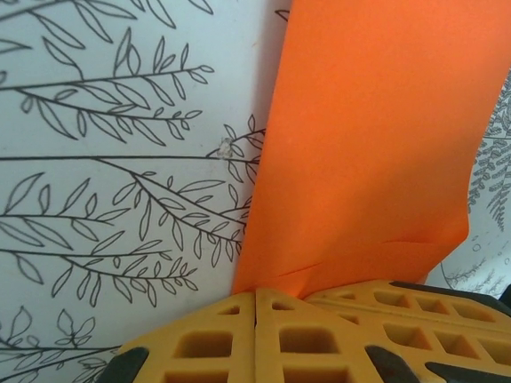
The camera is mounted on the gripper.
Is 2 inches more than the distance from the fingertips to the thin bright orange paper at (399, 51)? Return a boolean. False
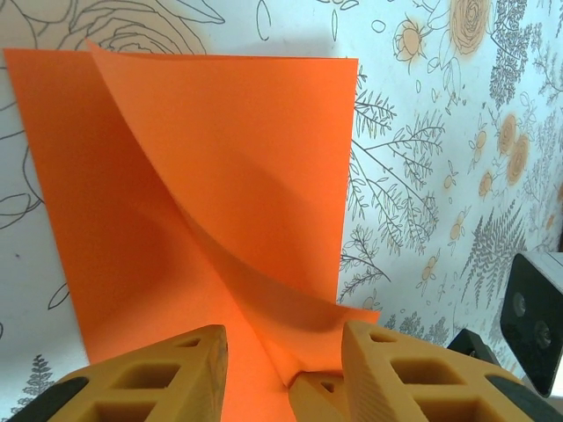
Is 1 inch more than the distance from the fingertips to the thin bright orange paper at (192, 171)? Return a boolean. False
